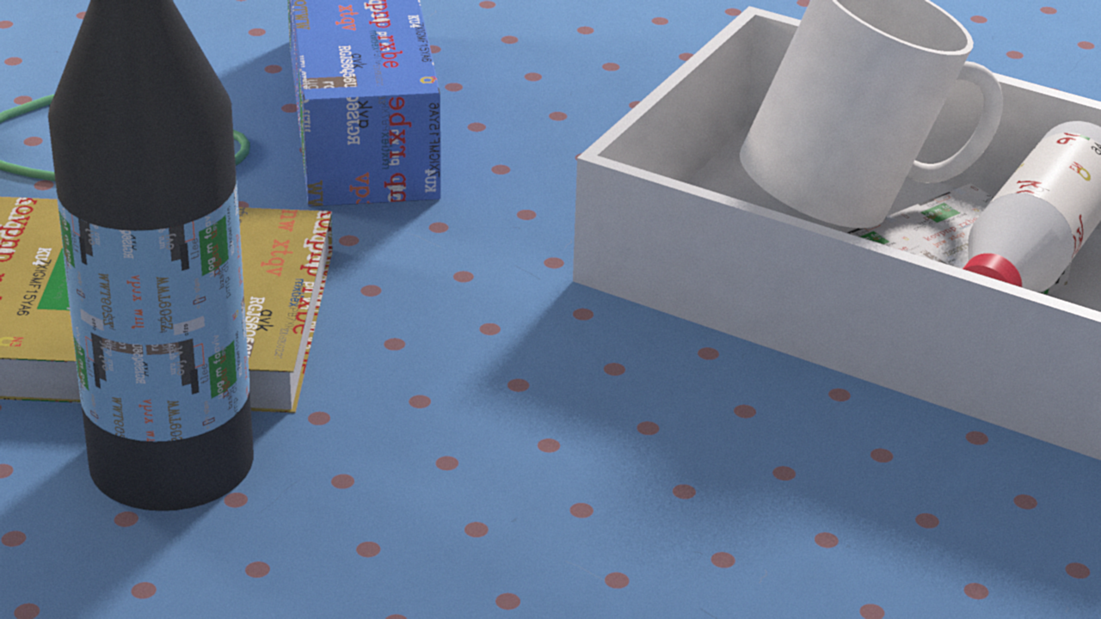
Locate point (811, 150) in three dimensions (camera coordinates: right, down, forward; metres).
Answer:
(0.132, -0.080, 1.137)

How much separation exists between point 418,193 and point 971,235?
30.7 cm

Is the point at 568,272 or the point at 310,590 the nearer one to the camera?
the point at 310,590

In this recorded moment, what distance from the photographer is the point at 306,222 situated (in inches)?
46.08

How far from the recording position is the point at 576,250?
45.84 inches

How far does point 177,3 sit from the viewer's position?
142.7 centimetres

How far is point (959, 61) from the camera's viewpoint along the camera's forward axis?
1.124m

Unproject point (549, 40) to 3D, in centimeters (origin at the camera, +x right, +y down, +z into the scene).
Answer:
(-0.1, -16.7, 139.8)

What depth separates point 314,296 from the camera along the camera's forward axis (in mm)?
1142

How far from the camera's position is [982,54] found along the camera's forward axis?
4.583ft

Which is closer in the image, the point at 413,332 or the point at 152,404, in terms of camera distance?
the point at 152,404

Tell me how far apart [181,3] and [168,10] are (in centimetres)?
53.1

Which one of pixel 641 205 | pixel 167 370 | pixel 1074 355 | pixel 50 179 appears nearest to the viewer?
pixel 167 370

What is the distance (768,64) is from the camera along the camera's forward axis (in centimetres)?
128.2

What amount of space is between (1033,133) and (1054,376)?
0.688ft

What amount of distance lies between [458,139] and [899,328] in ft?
1.062

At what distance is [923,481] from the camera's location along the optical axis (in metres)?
1.045

